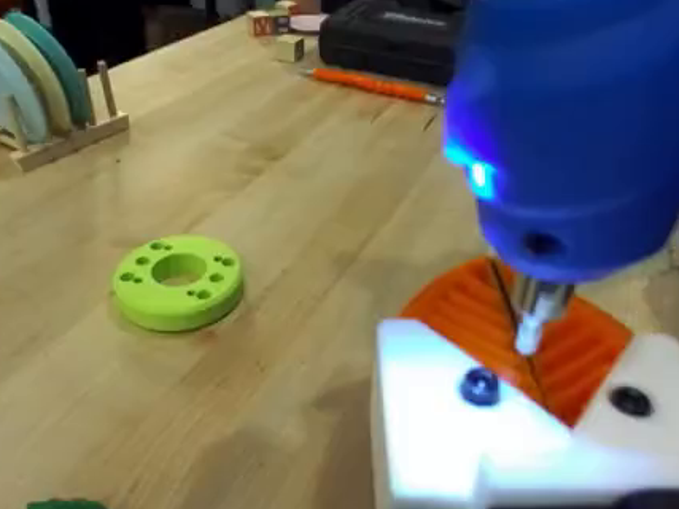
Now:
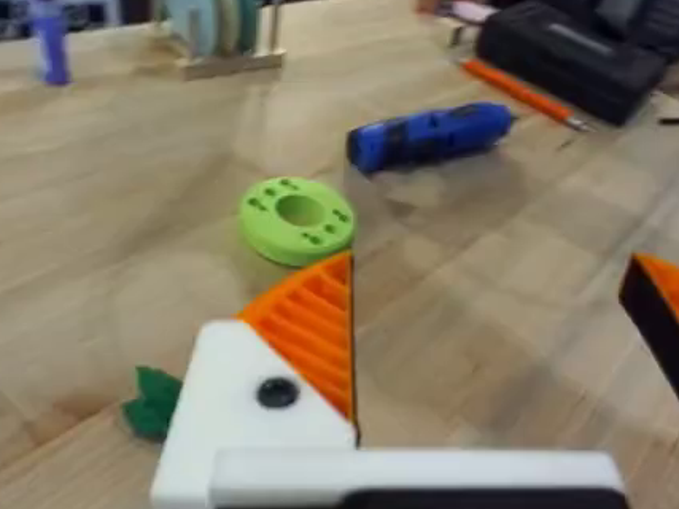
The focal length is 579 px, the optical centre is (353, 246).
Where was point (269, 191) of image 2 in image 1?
[141, 260]
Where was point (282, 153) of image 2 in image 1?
[148, 216]
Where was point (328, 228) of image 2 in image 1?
[213, 278]
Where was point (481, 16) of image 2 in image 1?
[316, 25]
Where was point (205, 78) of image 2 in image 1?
[47, 164]
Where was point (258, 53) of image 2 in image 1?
[98, 122]
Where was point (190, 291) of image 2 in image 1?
[79, 396]
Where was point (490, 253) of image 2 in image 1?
[387, 249]
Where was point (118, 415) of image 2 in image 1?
out of view
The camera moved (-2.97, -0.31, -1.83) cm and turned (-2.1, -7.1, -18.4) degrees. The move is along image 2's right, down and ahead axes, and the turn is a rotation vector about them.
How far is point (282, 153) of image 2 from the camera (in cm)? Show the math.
In image 1: (148, 216)
Lens distortion: small
With the camera's turn undone = (148, 216) rotated by (2.1, 7.1, 18.4) degrees = (246, 146)
Shift in x = 246 - 282 = -36 px
Pixels from centre = 246 - 353 = -107 px
Depth = (focal length * move right - pixels from centre * move ahead) / shift = (579 * (-2.97) - (-107) * (-1.83)) / (-36) = (-1719.63 - 195.81) / (-36) = -1915.44 / (-36) = 53.2 cm
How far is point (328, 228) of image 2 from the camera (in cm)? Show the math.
In image 1: (213, 278)
Lens distortion: small
With the camera's turn undone = (213, 278) rotated by (2.1, 7.1, 18.4) degrees = (286, 223)
Shift in x = 286 - 328 = -42 px
Pixels from centre = 286 - 353 = -67 px
Depth = (focal length * move right - pixels from centre * move ahead) / shift = (579 * (-2.97) - (-67) * (-1.83)) / (-42) = (-1719.63 - 122.61) / (-42) = -1842.24 / (-42) = 43.9 cm
